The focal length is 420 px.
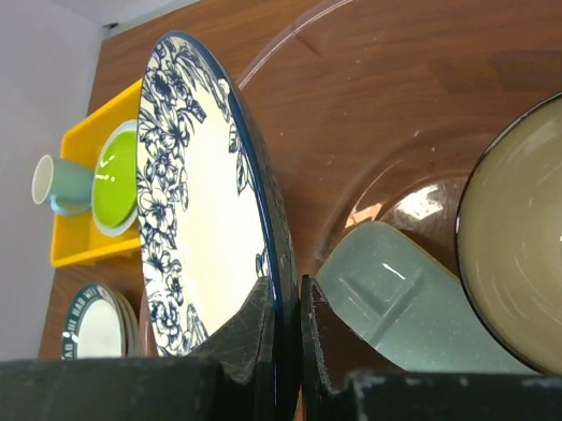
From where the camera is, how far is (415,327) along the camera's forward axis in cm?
32.9

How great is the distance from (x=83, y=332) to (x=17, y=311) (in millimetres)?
266

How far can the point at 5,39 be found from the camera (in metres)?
0.812

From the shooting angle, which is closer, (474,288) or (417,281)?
(474,288)

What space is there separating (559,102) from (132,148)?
0.579 metres

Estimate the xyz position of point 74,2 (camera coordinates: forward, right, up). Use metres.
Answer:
(0.846, -0.399, 0.402)

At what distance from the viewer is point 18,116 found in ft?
2.731

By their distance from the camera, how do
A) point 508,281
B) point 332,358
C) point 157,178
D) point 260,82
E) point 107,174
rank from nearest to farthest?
point 332,358
point 508,281
point 157,178
point 260,82
point 107,174

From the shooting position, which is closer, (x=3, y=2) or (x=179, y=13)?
(x=179, y=13)

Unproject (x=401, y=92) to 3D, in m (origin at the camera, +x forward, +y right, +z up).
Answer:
(0.394, 0.111, 0.109)

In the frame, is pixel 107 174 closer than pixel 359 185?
No

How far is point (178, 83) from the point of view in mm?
202

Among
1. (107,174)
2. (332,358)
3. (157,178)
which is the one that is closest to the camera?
(332,358)

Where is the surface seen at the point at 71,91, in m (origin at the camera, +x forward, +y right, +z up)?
(0.900, -0.435, 0.246)

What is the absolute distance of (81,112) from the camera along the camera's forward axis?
0.914m

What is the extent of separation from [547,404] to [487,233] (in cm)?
19.6

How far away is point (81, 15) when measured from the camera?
2.954ft

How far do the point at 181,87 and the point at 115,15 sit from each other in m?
0.781

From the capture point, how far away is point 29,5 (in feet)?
2.747

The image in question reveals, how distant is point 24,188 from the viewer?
844mm

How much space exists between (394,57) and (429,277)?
0.701 feet

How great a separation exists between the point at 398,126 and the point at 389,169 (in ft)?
0.133

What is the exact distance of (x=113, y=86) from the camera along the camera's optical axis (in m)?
0.830
